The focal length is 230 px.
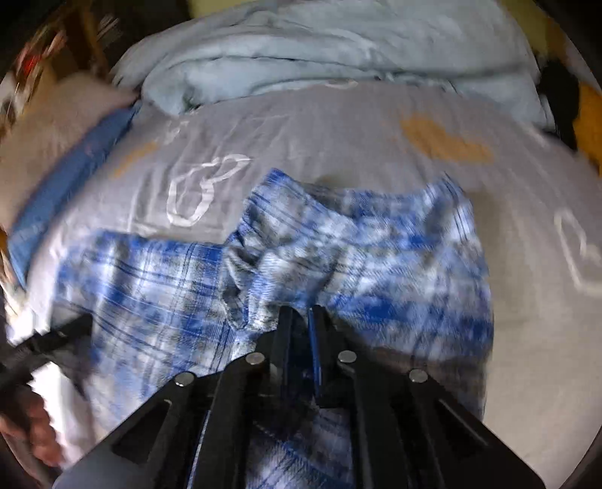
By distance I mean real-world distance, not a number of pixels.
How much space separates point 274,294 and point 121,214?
28.6 cm

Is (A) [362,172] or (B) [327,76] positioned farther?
(B) [327,76]

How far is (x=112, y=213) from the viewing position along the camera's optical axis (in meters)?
0.262

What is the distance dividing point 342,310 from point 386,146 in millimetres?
204

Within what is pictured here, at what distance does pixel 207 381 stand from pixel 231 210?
173 millimetres

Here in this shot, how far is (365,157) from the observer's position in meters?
0.223

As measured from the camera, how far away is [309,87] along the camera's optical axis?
0.383 m

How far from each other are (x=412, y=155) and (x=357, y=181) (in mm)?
79

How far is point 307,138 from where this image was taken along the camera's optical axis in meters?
0.267

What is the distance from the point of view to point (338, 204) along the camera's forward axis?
0.172 meters

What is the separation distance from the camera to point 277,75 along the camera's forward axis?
1.209ft

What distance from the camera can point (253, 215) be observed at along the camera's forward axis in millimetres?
169

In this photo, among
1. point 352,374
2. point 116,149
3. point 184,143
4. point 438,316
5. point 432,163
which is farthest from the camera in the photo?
point 116,149

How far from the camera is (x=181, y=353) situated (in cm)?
11.2

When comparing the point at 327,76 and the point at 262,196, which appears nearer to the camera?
the point at 262,196

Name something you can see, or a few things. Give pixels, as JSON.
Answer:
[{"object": "pale blue duvet", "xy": [339, 49]}]

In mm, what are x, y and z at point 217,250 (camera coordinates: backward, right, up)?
(-144, -54, 3)

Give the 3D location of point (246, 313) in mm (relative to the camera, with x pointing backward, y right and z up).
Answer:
(-119, -28, -32)
